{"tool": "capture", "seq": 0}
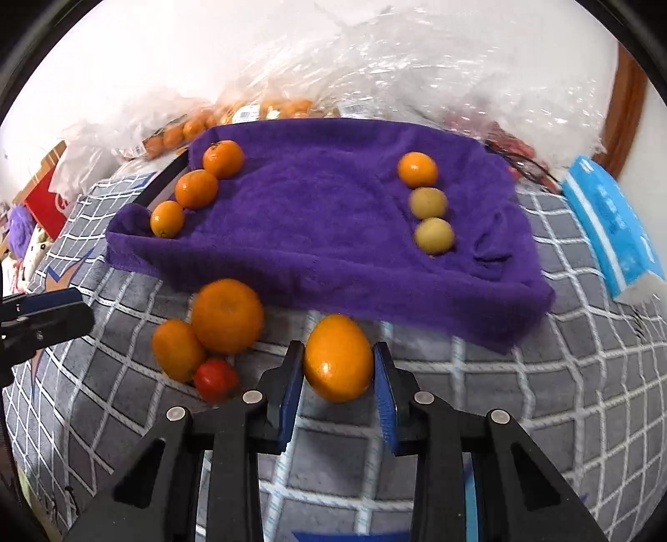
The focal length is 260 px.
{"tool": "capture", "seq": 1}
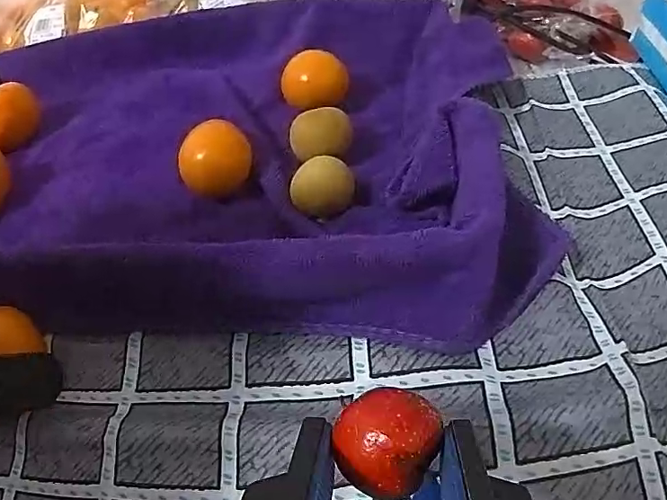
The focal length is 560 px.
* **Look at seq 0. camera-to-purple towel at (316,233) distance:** 7in
